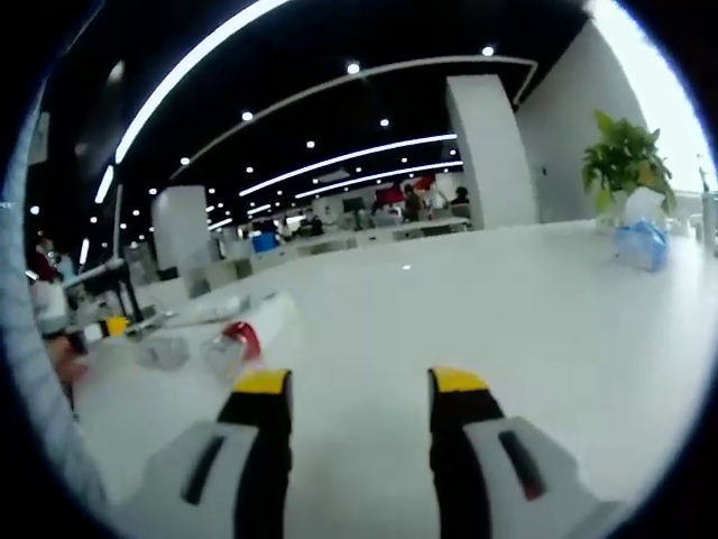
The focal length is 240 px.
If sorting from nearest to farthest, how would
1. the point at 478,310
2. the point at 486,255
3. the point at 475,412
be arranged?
the point at 475,412, the point at 478,310, the point at 486,255

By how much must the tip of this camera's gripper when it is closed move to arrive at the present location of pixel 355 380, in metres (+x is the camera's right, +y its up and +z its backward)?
(-0.015, -0.026, -0.030)

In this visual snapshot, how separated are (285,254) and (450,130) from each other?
411.3 cm

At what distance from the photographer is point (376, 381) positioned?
0.152 meters

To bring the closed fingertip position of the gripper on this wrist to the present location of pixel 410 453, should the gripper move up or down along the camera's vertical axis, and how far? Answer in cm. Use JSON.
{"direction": "down", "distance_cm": 3.4}

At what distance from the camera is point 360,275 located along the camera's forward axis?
0.502 metres

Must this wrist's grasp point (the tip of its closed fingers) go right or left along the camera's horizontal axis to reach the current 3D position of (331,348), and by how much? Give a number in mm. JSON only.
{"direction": "left", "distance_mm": 39}

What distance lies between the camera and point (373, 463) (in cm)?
8.4

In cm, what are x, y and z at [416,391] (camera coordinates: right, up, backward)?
(3.6, -7.8, -13.2)

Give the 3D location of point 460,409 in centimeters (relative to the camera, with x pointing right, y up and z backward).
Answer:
(3.7, -5.2, -7.0)

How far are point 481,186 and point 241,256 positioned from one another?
3.399m

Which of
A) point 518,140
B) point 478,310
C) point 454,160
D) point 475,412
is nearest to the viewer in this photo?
point 475,412

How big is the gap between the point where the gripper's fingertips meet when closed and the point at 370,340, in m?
0.088

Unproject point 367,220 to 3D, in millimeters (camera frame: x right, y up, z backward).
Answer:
(130, 930, -4545)

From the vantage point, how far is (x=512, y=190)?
2126 mm

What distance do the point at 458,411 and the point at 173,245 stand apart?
4587 millimetres

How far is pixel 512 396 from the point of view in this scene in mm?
100

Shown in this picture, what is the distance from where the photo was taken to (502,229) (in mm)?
833

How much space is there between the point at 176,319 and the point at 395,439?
513 millimetres

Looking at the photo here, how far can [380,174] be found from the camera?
4.909 m

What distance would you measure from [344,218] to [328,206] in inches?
20.01

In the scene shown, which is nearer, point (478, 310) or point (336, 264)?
point (478, 310)

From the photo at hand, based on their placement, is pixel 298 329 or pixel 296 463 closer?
pixel 296 463

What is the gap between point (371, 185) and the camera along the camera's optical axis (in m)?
5.072

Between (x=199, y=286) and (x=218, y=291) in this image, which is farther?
(x=199, y=286)

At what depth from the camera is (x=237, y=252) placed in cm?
338.9

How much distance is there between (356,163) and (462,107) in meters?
3.204
